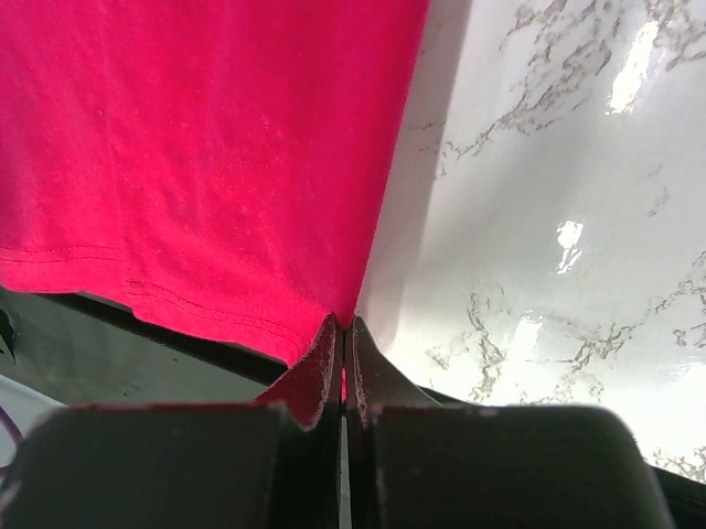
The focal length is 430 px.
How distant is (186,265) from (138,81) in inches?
2.76

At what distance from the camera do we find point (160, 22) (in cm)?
12.8

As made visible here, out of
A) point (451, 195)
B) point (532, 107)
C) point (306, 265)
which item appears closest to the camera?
point (532, 107)

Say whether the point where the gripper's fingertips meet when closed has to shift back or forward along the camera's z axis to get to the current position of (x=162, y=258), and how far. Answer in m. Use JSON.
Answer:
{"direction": "forward", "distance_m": 0.030}

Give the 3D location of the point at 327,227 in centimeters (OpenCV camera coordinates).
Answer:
(-0.8, -1.2, 14.0)

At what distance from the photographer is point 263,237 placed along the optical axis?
0.152 meters

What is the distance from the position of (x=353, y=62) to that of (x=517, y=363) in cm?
11.3

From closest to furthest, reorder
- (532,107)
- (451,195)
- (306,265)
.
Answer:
(532,107) → (451,195) → (306,265)

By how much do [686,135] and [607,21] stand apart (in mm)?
32

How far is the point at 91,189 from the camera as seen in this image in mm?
182

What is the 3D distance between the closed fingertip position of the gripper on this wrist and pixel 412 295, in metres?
0.026

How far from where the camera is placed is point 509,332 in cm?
14.7

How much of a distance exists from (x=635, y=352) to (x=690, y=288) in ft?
0.088

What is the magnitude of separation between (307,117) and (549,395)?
12.7cm

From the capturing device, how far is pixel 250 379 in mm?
221

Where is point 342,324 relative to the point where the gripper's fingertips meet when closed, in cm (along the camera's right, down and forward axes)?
(-0.1, 0.0, 0.7)

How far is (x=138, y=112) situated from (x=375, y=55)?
0.088 m

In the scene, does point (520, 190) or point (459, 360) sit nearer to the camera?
point (520, 190)

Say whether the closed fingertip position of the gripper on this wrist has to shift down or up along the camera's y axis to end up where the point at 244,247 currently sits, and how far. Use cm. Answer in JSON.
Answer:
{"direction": "up", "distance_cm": 2.7}

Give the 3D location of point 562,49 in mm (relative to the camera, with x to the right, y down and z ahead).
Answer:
(49, -50, 99)

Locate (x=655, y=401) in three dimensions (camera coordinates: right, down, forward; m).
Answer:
(0.100, 0.045, 0.140)

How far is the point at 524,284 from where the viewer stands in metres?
0.136

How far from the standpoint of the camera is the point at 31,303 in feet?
0.886

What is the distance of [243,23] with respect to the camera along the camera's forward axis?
11.7 cm

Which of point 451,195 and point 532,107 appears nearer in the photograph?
point 532,107

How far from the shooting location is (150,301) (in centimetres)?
19.4
